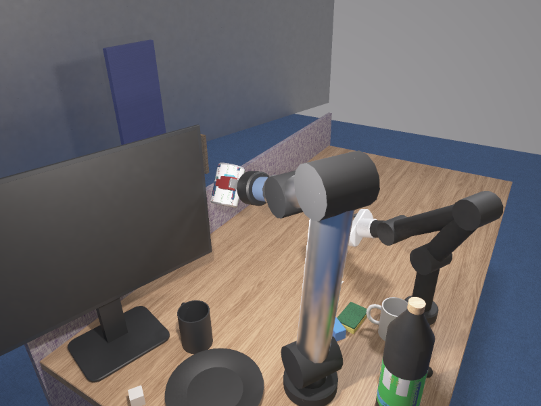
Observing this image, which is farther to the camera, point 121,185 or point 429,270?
point 429,270

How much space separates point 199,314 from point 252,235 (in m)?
0.487

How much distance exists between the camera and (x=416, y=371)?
806 mm

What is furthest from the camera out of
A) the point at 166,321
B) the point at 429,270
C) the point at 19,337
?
the point at 166,321

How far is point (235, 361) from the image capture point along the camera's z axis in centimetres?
104.3

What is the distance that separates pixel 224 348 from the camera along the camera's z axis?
1.071 meters

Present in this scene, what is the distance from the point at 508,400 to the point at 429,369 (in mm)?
1301

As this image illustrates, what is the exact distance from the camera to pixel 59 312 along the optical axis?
0.963 metres

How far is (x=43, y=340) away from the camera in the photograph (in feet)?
3.476

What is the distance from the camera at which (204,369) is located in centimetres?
103.1

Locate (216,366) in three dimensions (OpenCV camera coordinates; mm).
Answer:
(-132, 397, 1037)

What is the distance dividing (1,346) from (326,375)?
0.690 meters

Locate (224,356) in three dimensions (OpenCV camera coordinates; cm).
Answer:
(-11.3, 37.9, 105.3)

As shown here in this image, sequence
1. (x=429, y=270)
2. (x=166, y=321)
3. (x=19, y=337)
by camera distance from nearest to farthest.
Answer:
(x=19, y=337)
(x=429, y=270)
(x=166, y=321)

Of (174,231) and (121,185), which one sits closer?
(121,185)

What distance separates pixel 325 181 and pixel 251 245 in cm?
88.9

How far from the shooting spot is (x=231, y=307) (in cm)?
122.3

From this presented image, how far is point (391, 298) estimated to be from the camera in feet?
3.651

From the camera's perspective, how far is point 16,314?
0.896 metres

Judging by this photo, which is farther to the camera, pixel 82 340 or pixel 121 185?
pixel 82 340

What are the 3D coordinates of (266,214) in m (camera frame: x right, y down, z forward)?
(-0.015, 0.044, 1.683)

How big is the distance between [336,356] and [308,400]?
112 mm

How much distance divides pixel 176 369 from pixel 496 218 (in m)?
0.806
